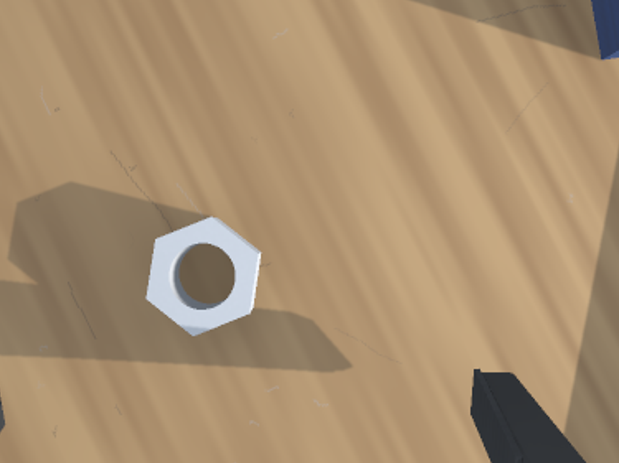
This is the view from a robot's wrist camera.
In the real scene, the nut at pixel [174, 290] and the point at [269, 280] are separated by 2.0 centimeters, point to point.
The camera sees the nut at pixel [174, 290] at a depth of 12.3 centimeters.
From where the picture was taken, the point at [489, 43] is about 13.3 centimeters away.
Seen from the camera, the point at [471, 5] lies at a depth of 13.3 centimeters.
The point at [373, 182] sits 13.3 centimeters from the camera.
